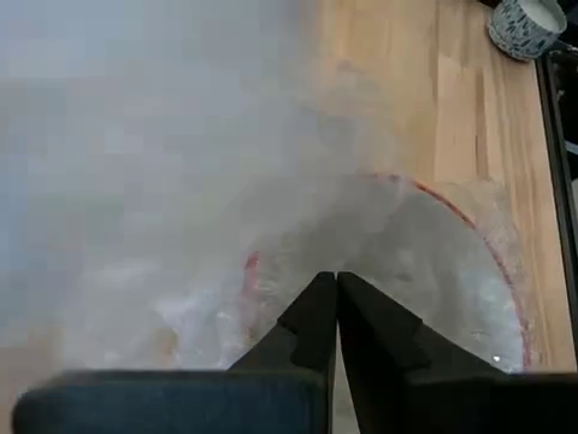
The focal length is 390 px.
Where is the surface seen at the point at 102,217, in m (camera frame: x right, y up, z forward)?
(-0.099, 0.000, 0.210)

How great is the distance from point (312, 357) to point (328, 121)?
24.1 cm

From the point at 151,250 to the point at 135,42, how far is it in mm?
145

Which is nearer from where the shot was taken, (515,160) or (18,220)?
(18,220)

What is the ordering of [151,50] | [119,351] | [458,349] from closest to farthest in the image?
[458,349] < [119,351] < [151,50]

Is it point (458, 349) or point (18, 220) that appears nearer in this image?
point (458, 349)

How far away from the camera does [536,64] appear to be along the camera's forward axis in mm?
365

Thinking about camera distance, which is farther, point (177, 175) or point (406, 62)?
point (406, 62)

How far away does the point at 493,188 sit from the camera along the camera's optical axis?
0.963 ft

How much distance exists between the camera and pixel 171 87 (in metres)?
0.256

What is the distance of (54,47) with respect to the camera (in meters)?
0.244

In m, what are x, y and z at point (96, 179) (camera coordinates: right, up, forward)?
(-0.106, 0.021, 0.217)

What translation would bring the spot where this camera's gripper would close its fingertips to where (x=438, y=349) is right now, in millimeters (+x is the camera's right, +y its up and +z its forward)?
(11, -1, -46)

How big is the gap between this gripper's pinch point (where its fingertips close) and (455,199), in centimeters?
20.6

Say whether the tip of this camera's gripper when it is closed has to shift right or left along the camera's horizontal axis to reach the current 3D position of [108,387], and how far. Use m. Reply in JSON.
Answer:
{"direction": "left", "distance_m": 0.030}

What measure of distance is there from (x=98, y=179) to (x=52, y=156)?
27 mm

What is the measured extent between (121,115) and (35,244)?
0.089 m

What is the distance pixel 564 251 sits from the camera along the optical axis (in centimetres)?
28.6

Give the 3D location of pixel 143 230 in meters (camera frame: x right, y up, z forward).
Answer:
(-0.079, -0.008, 0.216)

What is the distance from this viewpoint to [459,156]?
0.987ft

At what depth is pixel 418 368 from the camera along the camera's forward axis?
0.187ft

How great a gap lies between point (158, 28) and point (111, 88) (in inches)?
2.47

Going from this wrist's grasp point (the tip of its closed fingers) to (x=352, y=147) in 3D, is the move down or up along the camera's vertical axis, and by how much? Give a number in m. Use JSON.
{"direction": "up", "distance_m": 0.070}

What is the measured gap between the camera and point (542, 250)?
28.5cm

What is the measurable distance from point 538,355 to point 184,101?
0.282 meters

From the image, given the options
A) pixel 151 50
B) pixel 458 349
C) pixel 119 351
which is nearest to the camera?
pixel 458 349

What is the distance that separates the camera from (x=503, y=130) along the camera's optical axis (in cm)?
32.5
